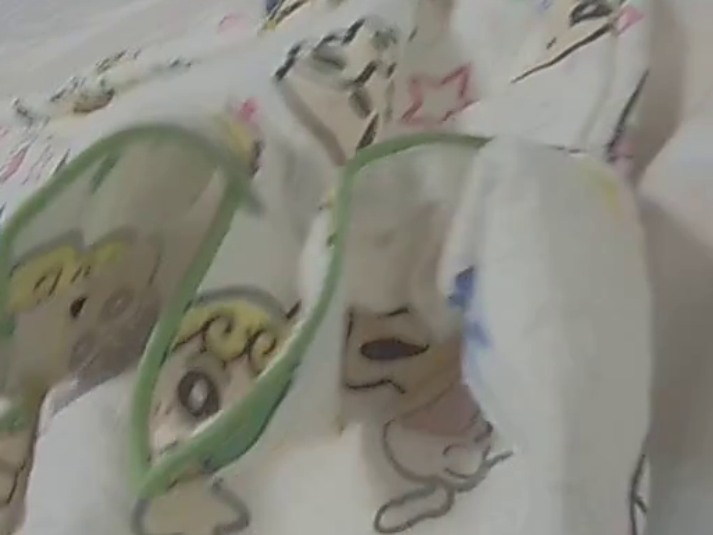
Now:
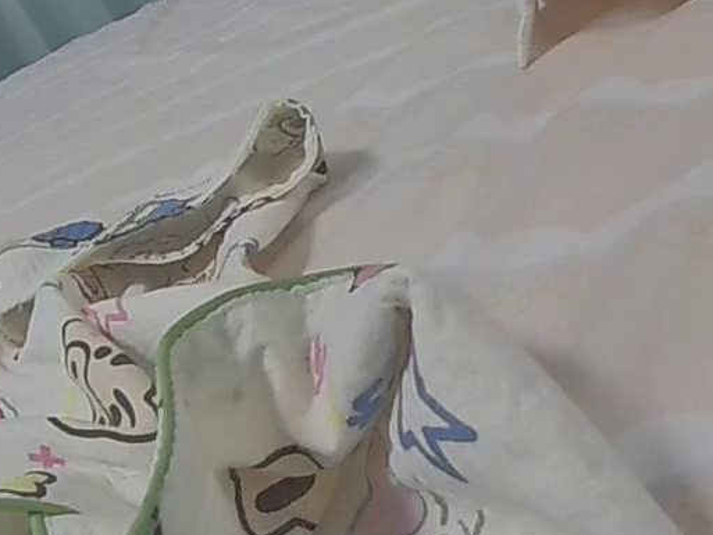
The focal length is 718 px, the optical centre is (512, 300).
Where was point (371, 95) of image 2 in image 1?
out of view
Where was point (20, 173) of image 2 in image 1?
out of view
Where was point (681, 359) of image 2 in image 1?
out of view
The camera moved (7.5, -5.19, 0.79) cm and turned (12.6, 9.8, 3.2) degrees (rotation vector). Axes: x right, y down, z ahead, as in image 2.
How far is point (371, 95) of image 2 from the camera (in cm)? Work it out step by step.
Same point in image 1: out of view, so can't triangulate
Estimated depth ~ 32.8 cm
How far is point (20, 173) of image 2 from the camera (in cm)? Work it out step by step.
Same point in image 1: out of view, so can't triangulate
Estimated depth ~ 47.9 cm
